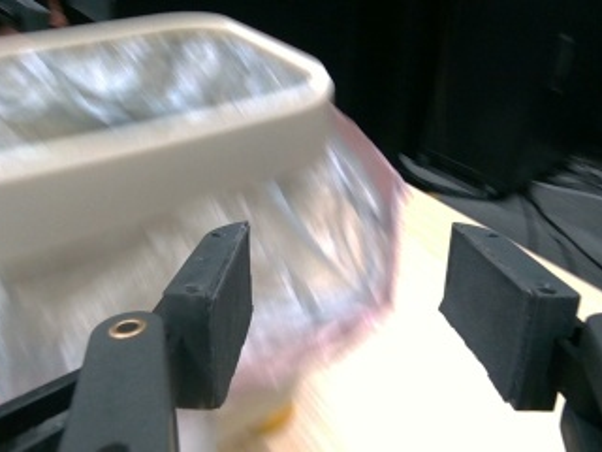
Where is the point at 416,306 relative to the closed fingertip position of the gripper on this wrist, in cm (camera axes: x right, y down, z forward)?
(12.4, 8.8, 36.5)

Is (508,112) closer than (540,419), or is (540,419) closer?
(540,419)

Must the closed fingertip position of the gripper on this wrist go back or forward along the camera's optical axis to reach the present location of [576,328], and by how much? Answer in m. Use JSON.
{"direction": "back", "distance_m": 0.043}

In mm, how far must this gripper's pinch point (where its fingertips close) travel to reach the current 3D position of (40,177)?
99

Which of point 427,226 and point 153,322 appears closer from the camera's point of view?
point 153,322

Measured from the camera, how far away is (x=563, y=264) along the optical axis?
58.31 inches

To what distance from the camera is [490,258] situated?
80mm

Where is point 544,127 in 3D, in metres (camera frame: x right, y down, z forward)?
(1.014, -0.411, 1.660)

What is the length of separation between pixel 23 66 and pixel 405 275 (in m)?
0.44

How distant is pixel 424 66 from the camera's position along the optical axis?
1.63 meters

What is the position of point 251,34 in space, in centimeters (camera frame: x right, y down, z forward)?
(-3.1, -11.8, 25.3)

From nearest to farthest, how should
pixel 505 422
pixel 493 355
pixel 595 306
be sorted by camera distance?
pixel 493 355, pixel 505 422, pixel 595 306

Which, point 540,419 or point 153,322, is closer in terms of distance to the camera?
point 153,322

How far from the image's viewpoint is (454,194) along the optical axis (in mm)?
1854

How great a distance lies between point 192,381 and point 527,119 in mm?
1788

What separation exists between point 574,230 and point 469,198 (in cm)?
43.8

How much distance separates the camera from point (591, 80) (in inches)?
67.04

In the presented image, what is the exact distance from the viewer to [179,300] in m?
0.07

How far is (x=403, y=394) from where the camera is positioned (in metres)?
0.39

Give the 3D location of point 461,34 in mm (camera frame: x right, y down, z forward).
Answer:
(617, -732, 1540)

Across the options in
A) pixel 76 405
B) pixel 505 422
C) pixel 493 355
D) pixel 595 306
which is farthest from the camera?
pixel 595 306

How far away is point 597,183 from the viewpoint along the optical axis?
76.98 inches

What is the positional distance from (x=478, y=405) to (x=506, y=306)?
0.36m

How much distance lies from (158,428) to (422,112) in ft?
6.19

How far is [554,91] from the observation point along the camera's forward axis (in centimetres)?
152.1

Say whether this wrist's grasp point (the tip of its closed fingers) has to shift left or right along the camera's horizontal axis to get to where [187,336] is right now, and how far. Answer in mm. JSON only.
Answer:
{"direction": "left", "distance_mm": 32}

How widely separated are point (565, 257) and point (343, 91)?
1.09m
